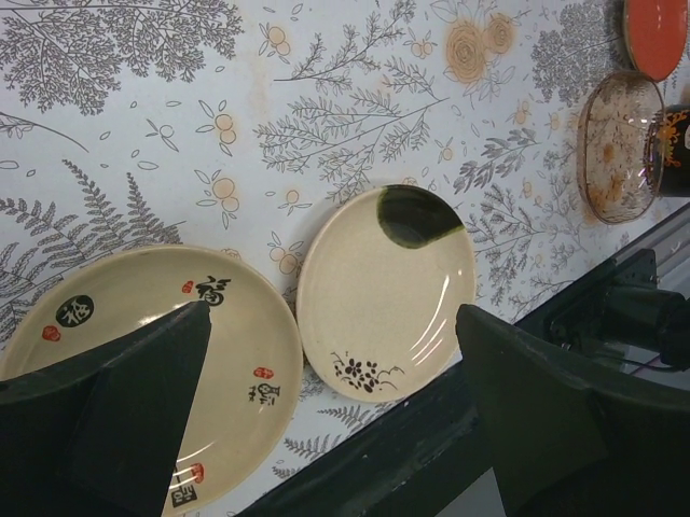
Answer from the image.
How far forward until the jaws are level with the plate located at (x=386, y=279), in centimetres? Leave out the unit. 10.3
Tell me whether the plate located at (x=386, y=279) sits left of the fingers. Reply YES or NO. NO
